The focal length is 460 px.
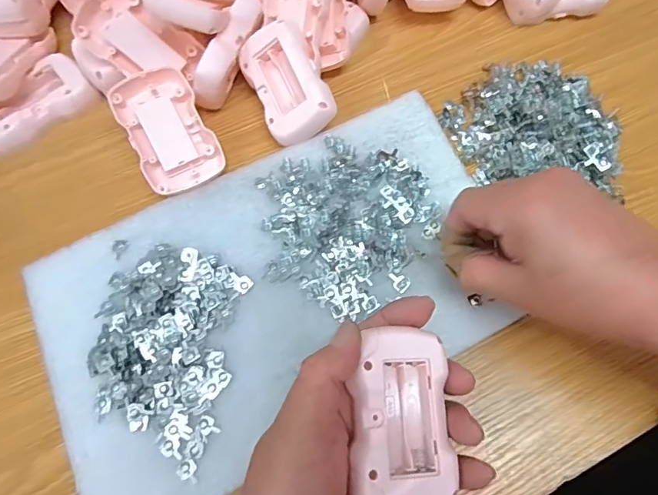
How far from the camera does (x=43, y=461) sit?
0.962 feet

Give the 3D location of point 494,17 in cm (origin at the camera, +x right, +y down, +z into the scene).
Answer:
(15.0, -20.9, 39.9)

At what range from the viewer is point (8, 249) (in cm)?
33.6

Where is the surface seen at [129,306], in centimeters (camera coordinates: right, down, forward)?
(-12.6, 3.6, 30.5)

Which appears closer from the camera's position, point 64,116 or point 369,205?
point 369,205

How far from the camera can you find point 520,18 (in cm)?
38.5

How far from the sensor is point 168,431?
27.8 cm

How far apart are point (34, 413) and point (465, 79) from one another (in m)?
0.393

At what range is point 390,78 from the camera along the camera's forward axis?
0.375m

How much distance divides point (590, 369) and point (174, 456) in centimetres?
25.9

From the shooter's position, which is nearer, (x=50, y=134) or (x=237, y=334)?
(x=237, y=334)

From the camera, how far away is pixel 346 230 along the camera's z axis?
0.315 meters

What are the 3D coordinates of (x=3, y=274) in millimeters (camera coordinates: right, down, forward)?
(-221, 18, 334)

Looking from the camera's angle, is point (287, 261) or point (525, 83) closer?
point (287, 261)

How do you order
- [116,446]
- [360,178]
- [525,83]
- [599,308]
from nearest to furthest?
[599,308]
[116,446]
[360,178]
[525,83]

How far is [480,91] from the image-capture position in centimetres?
35.8

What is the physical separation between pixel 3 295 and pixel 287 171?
20.9cm

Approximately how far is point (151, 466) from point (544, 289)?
0.236 meters

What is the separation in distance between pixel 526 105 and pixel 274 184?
0.203 meters

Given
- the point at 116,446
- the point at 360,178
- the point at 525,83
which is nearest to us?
the point at 116,446

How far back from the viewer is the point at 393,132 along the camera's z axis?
1.133ft

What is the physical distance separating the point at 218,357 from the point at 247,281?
50mm

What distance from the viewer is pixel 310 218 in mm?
319
